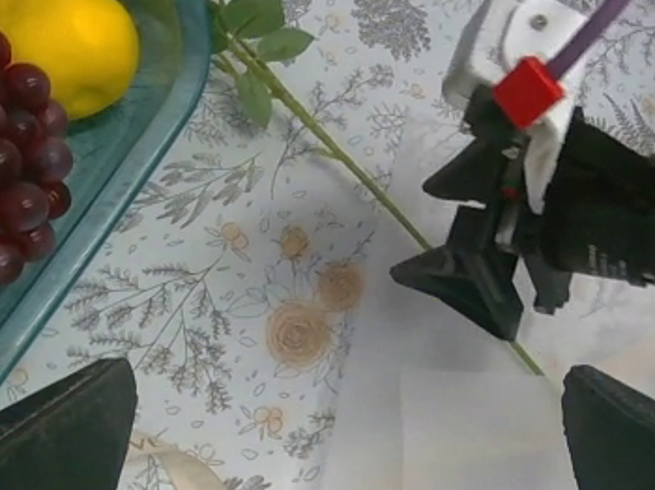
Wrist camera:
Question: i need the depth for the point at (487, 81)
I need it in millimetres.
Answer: 262

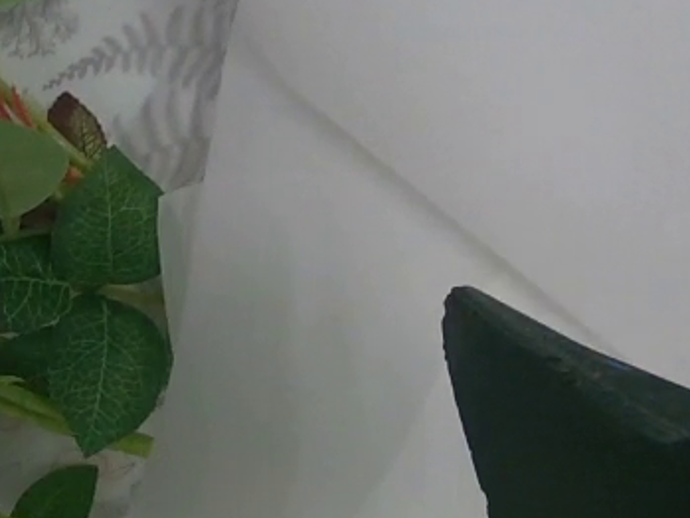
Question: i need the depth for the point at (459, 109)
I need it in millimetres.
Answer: 252

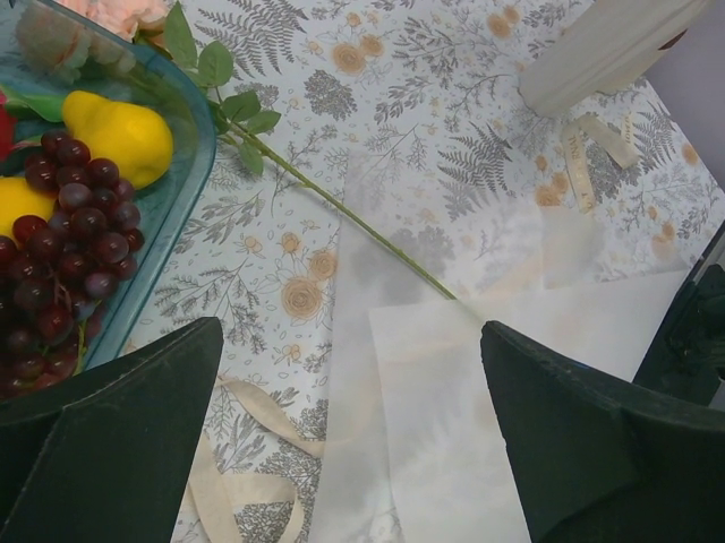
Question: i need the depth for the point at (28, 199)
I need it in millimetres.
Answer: 300

